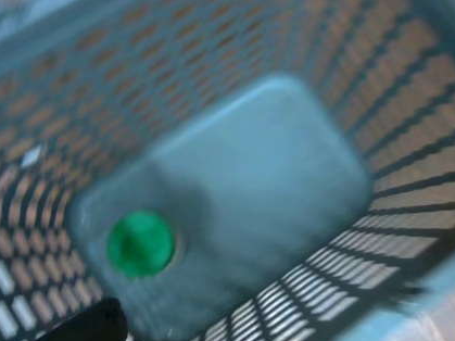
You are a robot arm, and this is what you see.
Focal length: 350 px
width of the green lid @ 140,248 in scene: 2.6 inches
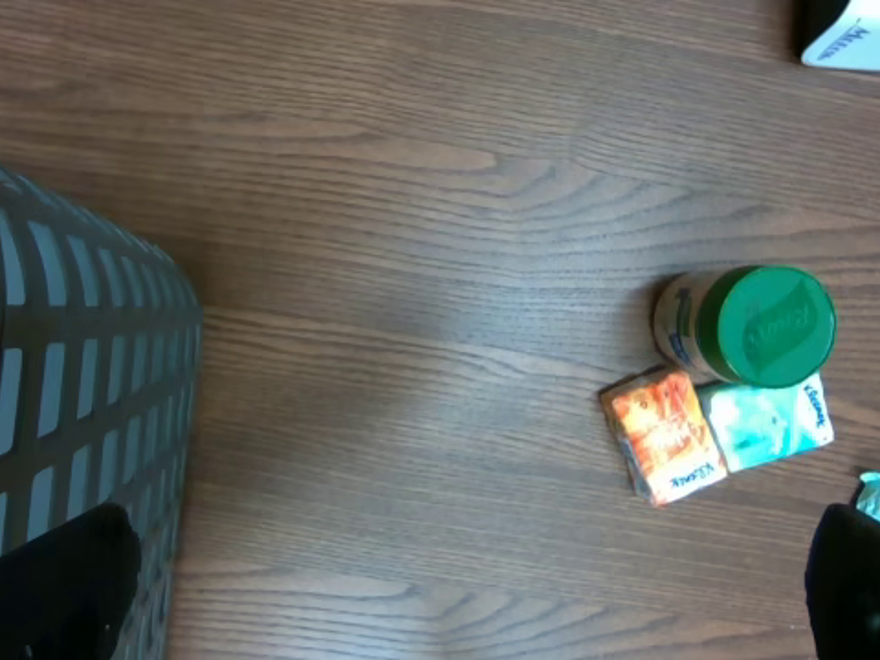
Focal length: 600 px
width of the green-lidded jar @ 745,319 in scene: 2.4 inches
